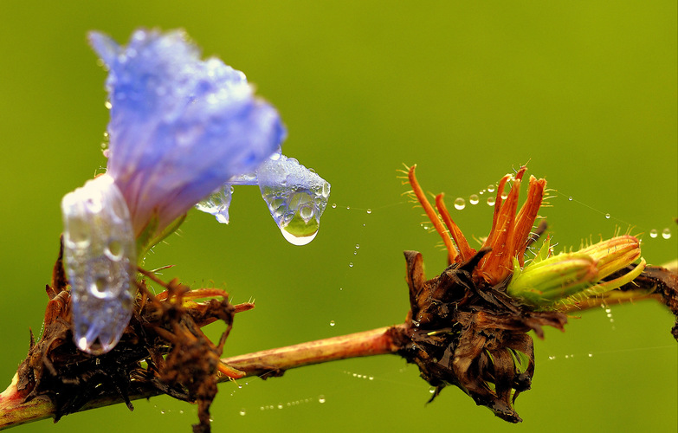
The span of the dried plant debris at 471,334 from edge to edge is 1.0 centimetres.
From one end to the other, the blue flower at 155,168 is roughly 2.2 centimetres.
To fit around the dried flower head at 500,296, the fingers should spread 1.7 centimetres.
